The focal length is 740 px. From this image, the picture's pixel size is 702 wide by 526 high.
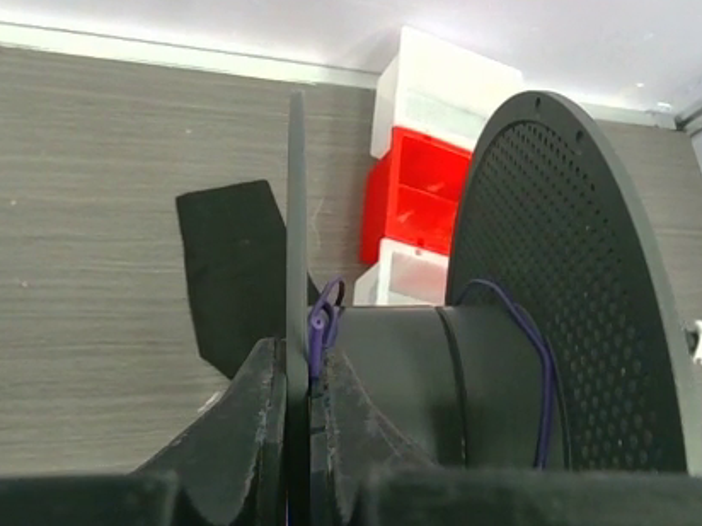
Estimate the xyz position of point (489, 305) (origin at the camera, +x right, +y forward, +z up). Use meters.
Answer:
(0.036, 0.198, -0.011)

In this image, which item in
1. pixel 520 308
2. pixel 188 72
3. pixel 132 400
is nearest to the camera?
pixel 520 308

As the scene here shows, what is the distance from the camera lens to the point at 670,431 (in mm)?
125

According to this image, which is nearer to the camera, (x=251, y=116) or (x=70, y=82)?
(x=70, y=82)

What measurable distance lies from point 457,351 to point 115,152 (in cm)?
53.6

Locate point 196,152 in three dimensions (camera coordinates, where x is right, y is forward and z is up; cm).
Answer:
(-14.6, 68.7, 10.4)

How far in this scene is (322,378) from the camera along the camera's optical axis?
11.6cm

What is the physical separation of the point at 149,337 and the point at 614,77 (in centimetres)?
64.3

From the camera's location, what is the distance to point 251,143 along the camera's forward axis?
2.346 feet

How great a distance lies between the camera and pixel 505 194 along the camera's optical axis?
0.195 m

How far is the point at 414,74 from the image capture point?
77.5cm

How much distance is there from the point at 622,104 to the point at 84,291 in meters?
0.725

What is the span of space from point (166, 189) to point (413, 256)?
9.03 inches

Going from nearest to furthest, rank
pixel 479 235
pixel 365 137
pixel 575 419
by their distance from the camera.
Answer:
pixel 575 419 → pixel 479 235 → pixel 365 137

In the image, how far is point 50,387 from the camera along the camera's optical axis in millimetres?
556

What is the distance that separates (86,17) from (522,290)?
0.617 m

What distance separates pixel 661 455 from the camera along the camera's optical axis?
0.413 feet

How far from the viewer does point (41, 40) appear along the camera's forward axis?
26.13 inches

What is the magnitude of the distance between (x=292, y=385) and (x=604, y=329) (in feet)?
0.225

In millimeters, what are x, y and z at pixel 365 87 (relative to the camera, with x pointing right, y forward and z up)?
(15, 802, 190)

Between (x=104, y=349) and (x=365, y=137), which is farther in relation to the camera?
(x=365, y=137)

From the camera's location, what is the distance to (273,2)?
0.701 metres

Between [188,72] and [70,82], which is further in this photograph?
[188,72]
